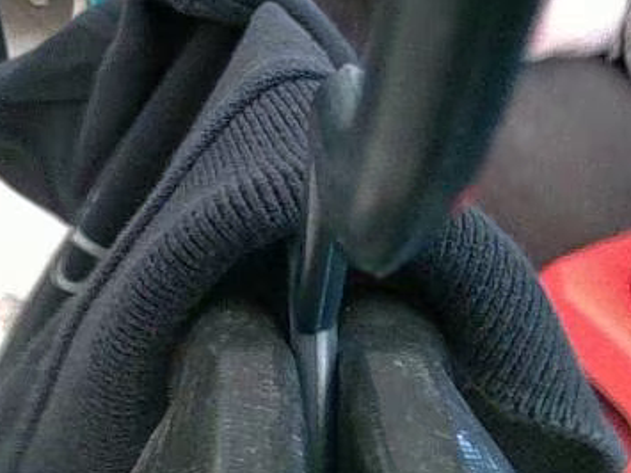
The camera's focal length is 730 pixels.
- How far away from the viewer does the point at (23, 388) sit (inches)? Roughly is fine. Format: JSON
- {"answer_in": 4}
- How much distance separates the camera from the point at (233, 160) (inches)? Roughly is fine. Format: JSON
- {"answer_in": 4}
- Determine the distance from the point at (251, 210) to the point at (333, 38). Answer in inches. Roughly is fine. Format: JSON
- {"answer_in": 3}
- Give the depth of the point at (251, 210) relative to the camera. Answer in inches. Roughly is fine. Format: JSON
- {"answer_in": 3}
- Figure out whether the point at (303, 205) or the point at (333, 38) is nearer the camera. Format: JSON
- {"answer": "point at (303, 205)"}
